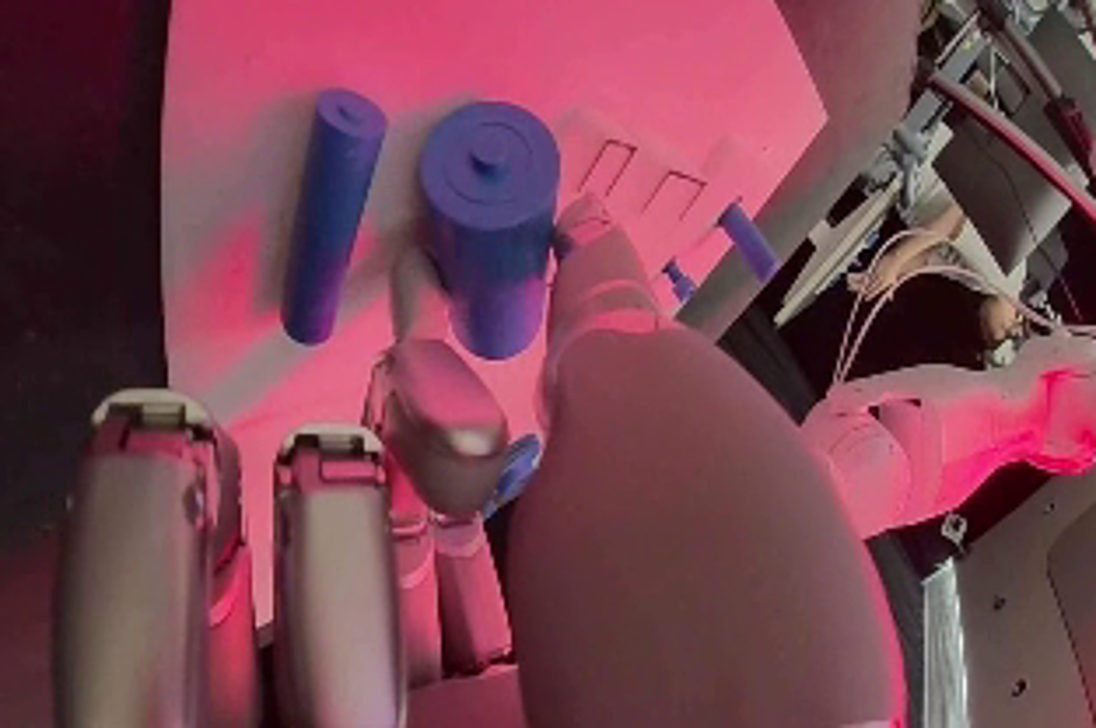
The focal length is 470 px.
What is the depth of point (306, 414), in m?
0.153
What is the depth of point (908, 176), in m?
1.001
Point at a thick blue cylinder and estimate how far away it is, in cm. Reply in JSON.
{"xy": [491, 211], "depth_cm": 10.5}
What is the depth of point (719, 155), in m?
0.210
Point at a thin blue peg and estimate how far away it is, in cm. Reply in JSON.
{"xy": [330, 211], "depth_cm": 8.5}
